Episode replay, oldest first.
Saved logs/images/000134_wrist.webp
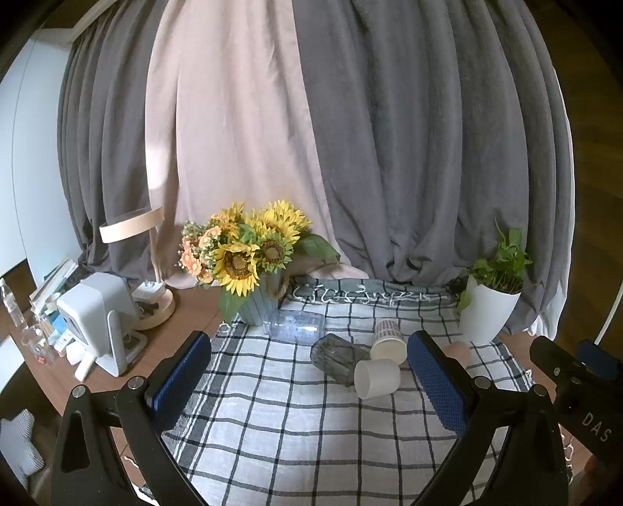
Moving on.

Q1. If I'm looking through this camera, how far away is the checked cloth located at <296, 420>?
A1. It's about 32.8 centimeters away.

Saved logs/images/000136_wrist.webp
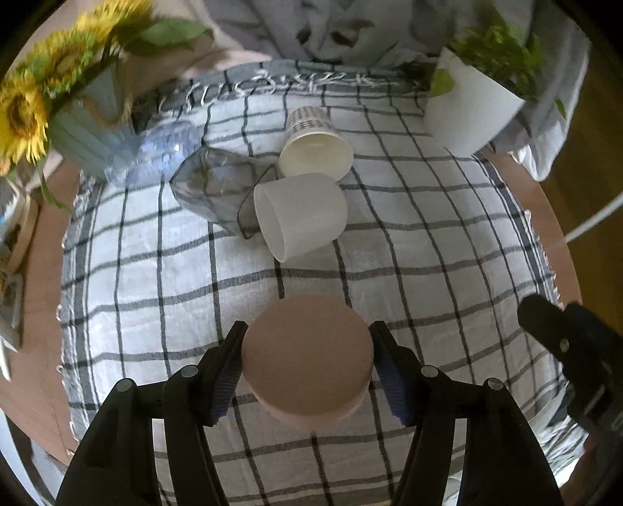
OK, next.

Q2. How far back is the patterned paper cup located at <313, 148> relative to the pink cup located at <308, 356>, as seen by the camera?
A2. About 12.0 centimeters further away.

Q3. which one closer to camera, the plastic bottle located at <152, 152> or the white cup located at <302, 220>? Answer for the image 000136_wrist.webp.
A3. It looks like the white cup is nearer.

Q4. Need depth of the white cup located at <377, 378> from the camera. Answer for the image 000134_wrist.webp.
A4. Somewhere near 34.0 centimeters.

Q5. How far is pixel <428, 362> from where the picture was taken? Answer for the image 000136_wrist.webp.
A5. I'd say 19.9 centimeters.

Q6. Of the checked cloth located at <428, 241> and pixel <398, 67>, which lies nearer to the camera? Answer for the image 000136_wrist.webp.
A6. Pretty sure it's the checked cloth located at <428, 241>.

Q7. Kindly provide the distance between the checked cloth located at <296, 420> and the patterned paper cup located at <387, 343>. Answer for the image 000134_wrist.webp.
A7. Looks like 21.3 centimeters.

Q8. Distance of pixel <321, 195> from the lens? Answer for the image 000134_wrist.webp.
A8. About 61.6 centimeters.

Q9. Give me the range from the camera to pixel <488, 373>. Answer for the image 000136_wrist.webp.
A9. Around 19.3 centimeters.

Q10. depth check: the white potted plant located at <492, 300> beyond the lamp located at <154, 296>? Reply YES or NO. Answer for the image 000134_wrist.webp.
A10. NO

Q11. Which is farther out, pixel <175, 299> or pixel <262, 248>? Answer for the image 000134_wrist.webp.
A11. Pixel <175, 299> is farther.

